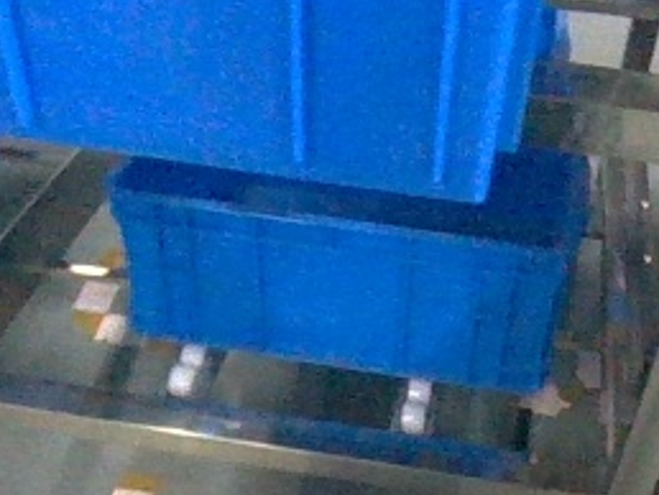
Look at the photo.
Compute the depth of the spot at (256, 348) in camera coordinates. I need it in cm.
Maybe 100.2 centimeters.
For my depth test, please say which of the spot at (448, 264) and the spot at (136, 70) is the farther object.
The spot at (448, 264), it's more distant.
Where along the depth axis is the spot at (164, 424), counting from the camera (cm)?
Close to 94.8 centimeters.
